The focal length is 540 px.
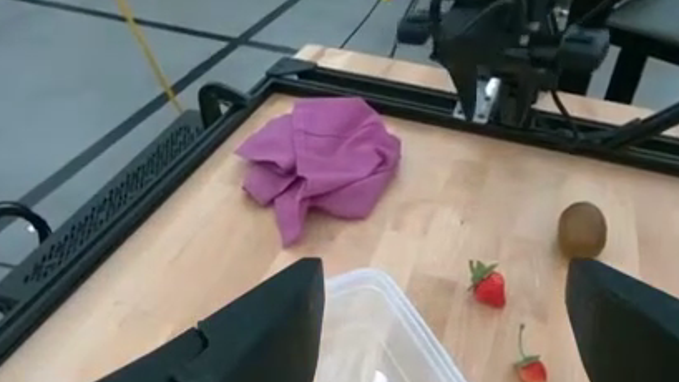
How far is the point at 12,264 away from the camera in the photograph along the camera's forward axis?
1684 mm

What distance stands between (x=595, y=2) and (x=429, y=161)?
1.807 ft

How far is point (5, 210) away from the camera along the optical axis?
1.503m

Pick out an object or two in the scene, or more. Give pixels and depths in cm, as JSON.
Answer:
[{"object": "tupperware", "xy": [382, 377], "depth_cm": 46.0}]

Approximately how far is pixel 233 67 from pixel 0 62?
1.084 m

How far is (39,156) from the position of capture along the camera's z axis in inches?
84.91

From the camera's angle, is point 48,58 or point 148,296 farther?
point 48,58

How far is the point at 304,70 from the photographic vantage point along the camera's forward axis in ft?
2.829

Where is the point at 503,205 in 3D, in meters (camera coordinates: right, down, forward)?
(0.201, 0.017, 0.636)

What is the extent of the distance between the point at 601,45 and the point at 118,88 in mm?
2495

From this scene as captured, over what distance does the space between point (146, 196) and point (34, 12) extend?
3.176 metres

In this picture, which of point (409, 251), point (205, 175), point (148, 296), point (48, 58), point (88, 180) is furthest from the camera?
point (48, 58)

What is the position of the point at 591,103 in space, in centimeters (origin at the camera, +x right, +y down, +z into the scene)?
(40.7, -14.1, 82.5)

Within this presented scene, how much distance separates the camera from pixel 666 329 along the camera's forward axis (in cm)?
6.9

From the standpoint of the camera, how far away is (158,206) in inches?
25.03

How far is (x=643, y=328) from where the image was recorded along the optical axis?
74 mm

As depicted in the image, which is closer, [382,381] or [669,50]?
[382,381]

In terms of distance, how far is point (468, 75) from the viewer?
0.488 m
